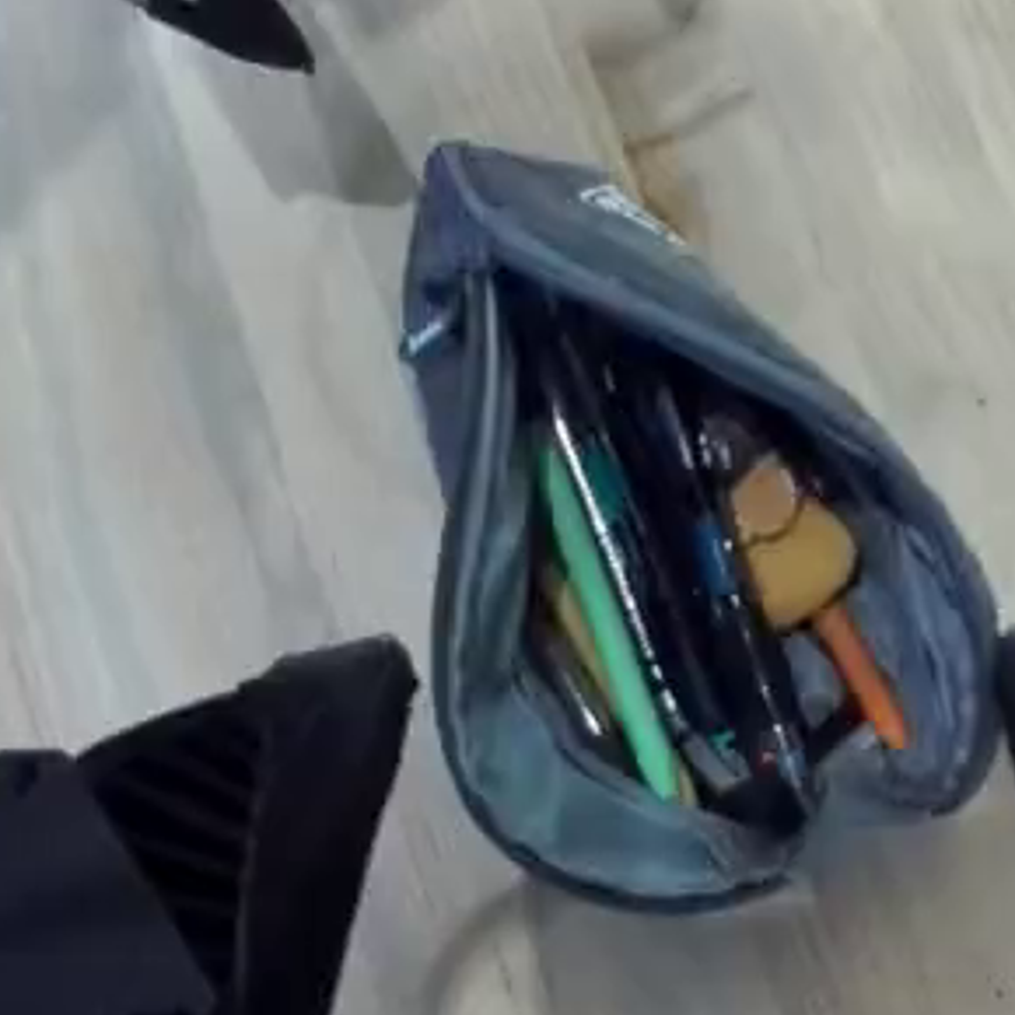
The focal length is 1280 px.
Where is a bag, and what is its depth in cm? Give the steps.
Position in the image: (526, 225)
Edge pixels: (443, 537), (935, 497)
Size in the image = √((935 - 443)² + (537 - 497)²) = 494 px
True size ≈ 11.9 cm
Distance from the camera = focal length · true size / size in the image = 1280 · 11.9 / 494 = 30.8 cm
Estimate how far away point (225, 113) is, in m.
0.43
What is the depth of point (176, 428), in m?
0.42
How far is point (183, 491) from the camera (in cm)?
41.4
